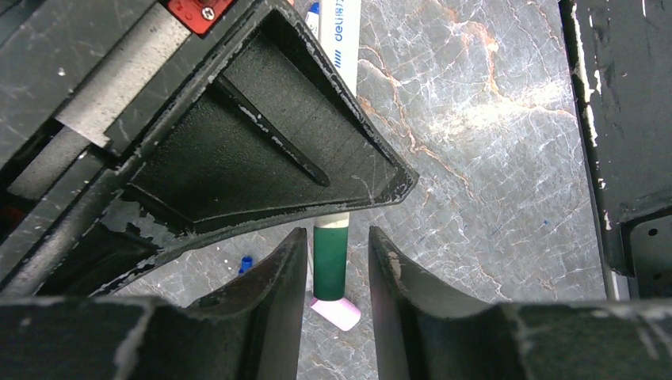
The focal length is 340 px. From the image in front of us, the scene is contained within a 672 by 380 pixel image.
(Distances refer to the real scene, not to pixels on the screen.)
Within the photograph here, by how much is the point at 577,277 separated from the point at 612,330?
30.1 centimetres

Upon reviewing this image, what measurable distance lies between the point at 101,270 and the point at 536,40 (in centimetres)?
25.8

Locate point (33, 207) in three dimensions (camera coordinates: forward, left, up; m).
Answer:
(0.065, 0.059, -0.003)

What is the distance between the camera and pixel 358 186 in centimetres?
12.3

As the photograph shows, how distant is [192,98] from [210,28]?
15 mm

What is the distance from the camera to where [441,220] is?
0.876 ft

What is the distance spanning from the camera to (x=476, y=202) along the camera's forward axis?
26.0 centimetres

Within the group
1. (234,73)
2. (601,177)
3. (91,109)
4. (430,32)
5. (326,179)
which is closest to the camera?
(91,109)

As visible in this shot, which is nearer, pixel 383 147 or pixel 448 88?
pixel 383 147

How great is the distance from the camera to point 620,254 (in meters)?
0.265

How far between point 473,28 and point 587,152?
0.121 metres

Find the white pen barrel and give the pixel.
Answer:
(345, 36)

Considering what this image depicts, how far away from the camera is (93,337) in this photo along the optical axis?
0.105ft

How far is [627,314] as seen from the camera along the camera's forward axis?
1.30 inches

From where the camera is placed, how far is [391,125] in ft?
0.804

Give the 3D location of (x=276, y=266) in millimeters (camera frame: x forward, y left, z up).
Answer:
(97, 18, -21)

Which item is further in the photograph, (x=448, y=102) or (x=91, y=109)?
(x=448, y=102)

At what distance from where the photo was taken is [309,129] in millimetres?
105
